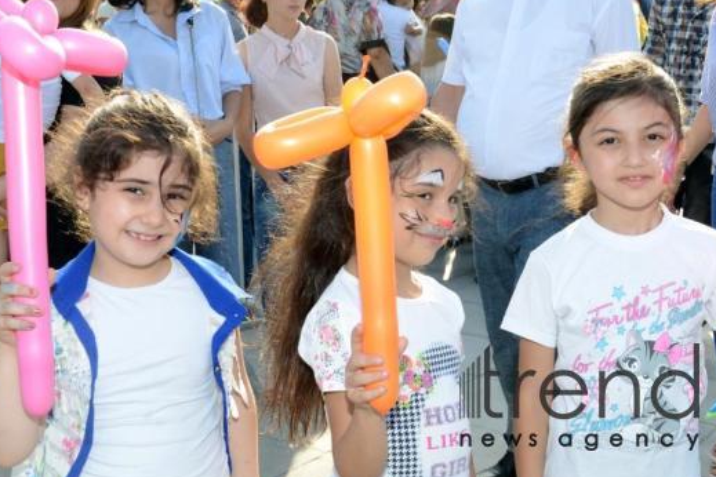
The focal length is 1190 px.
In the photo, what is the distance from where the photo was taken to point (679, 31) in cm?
647

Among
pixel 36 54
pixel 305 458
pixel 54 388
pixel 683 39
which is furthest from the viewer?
pixel 683 39

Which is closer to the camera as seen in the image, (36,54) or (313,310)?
(36,54)

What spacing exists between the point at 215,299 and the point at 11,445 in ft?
1.67

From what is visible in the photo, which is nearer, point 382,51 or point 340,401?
point 340,401

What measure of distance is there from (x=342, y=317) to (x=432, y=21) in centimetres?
601

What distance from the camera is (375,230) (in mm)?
1749

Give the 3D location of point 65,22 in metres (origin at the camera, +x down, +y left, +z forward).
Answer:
(-0.72, 0.97, 3.98)

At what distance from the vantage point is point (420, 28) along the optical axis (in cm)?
883

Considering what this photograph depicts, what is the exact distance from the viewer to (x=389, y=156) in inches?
95.3

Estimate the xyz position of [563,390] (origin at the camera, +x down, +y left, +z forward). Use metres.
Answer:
(0.32, -0.44, 2.51)

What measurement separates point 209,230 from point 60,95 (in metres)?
1.37

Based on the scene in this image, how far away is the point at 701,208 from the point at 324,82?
1.97 m

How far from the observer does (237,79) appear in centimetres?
517

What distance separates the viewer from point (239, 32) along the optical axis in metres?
7.41

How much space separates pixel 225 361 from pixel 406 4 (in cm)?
708

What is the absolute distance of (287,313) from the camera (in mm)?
2590

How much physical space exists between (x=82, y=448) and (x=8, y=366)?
274mm

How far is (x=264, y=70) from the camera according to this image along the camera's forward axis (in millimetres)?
5960

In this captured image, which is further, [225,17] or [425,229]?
[225,17]

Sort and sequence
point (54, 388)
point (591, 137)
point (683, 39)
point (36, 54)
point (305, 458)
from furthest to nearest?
point (683, 39)
point (305, 458)
point (591, 137)
point (54, 388)
point (36, 54)

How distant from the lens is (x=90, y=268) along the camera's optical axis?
2.36m

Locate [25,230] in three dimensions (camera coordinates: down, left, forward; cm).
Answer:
(-1, 51, 183)
